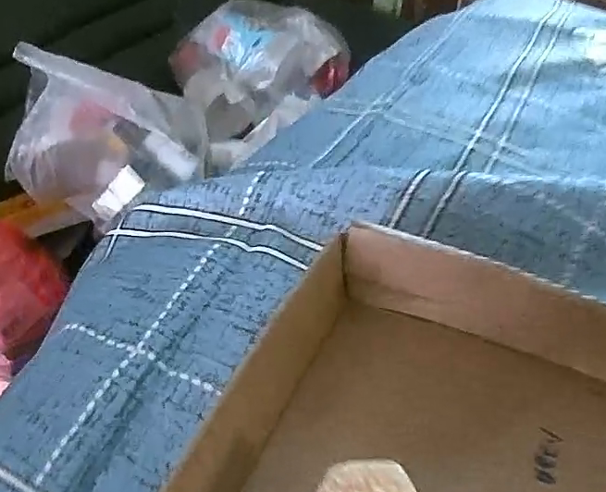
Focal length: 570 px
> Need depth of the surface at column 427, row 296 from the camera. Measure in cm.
About 22.1 centimetres from the camera.
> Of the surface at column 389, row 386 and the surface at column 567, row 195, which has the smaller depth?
That's the surface at column 389, row 386.
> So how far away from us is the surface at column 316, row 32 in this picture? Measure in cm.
The depth is 81.9 centimetres.
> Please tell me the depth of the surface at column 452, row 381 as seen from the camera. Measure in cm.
Depth: 20.4 centimetres.
